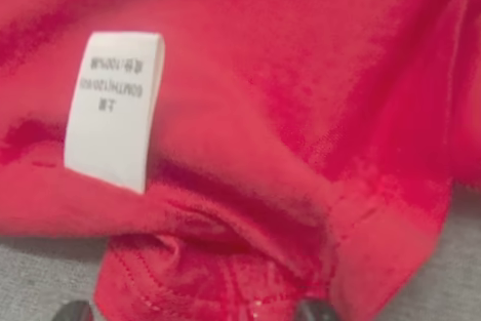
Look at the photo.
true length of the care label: 3.1 centimetres
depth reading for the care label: 10.7 centimetres
